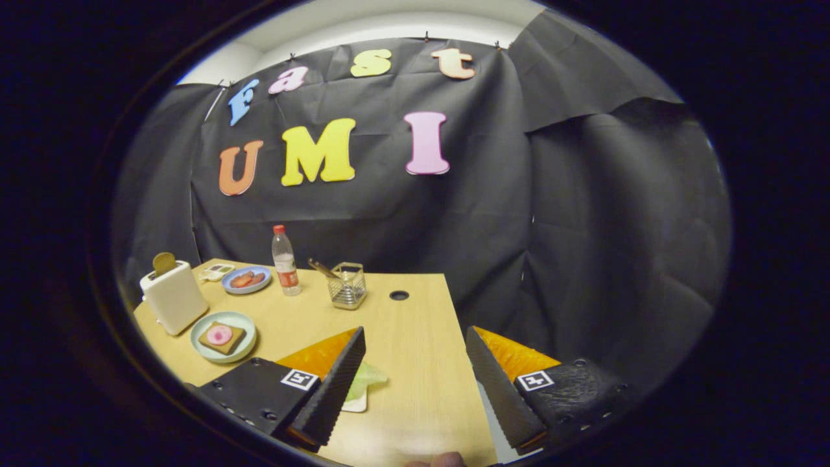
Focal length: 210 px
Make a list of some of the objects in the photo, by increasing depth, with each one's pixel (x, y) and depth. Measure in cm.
green lettuce leaf: [366, 375], 25.5 cm
metal wire basket: [347, 292], 48.4 cm
plastic bottle: [283, 257], 49.5 cm
yellow letter: [332, 146], 74.4 cm
pink letter: [427, 159], 76.0 cm

